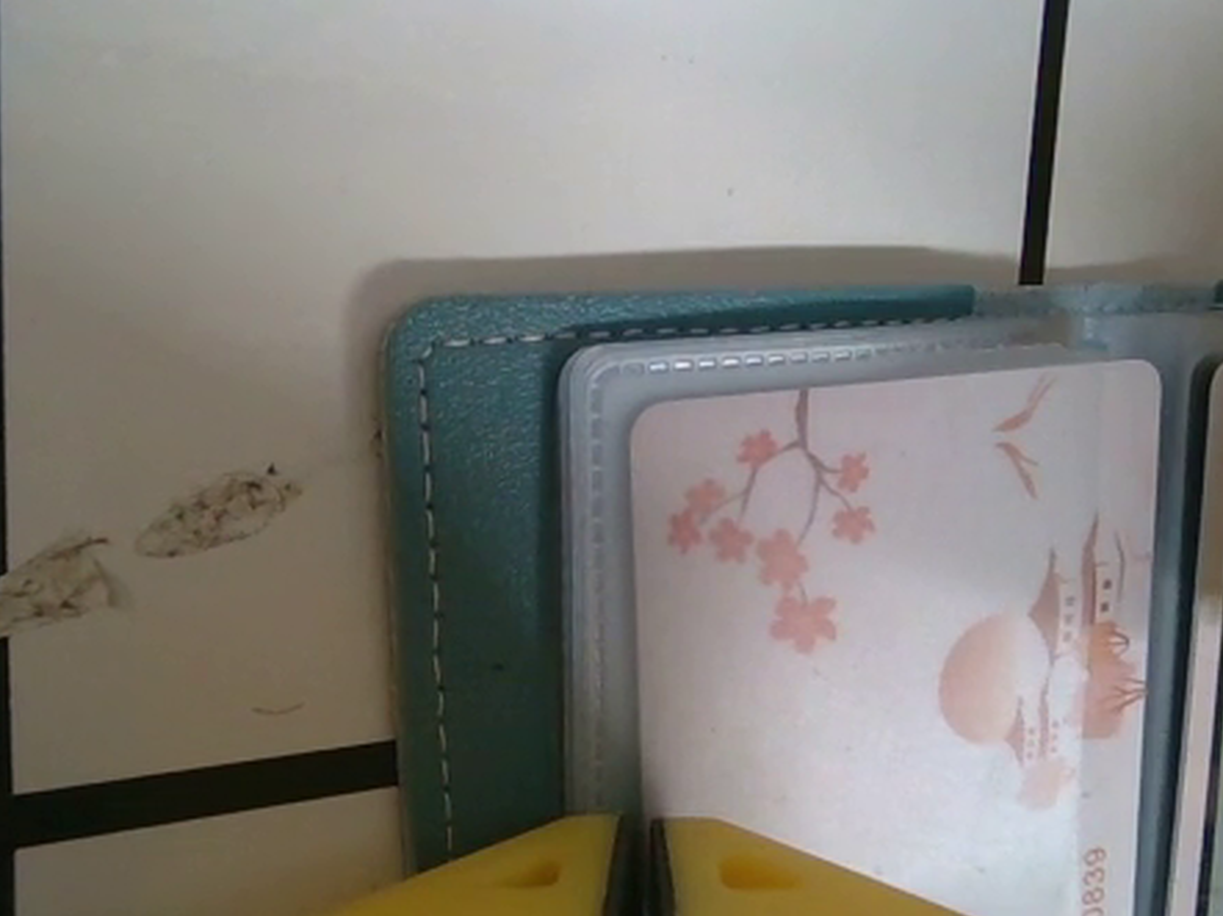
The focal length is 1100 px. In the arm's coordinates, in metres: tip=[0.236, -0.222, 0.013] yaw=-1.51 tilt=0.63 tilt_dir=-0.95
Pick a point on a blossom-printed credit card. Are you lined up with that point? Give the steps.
Blossom-printed credit card: at (906, 632)
Going straight down, the gripper lands at: (598, 835)
Offset right in the picture ≈ 0.025 m
Offset up in the picture ≈ 0.019 m
Picture right, in the arm's axes = (cos(yaw), sin(yaw)) = (cos(-1.51), sin(-1.51)) = (0.061, -0.998)
Picture up, in the arm's axes = (-sin(yaw), cos(yaw)) = (0.998, 0.061)
Move = offset right × picture right + offset up × picture up = 0.025 × (0.061, -0.998) + 0.019 × (0.998, 0.061) = (0.020, -0.024) m
Goal = tip + move = (0.236, -0.222) + (0.020, -0.024) = (0.256, -0.246) m
Length of the move = √(0.020² + (-0.024)²) = 0.031 m
Lined up (within 0.02 m)? 0.031 ≥ 0.02, so no
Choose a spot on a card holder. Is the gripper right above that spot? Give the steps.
Card holder: at (469, 601)
Going straight down, the gripper lands at: (598, 835)
Offset right in the picture ≈ -0.014 m
Offset up in the picture ≈ 0.025 m
Picture right, in the arm's axes = (cos(yaw), sin(yaw)) = (cos(-1.51), sin(-1.51)) = (0.061, -0.998)
Picture up, in the arm's axes = (-sin(yaw), cos(yaw)) = (0.998, 0.061)
Move = offset right × picture right + offset up × picture up = -0.014 × (0.061, -0.998) + 0.025 × (0.998, 0.061) = (0.024, 0.015) m
Goal = tip + move = (0.236, -0.222) + (0.024, 0.015) = (0.260, -0.207) m
Length of the move = √(0.024² + 0.015²) = 0.028 m
Lined up (within 0.02 m)? 0.028 ≥ 0.02, so no
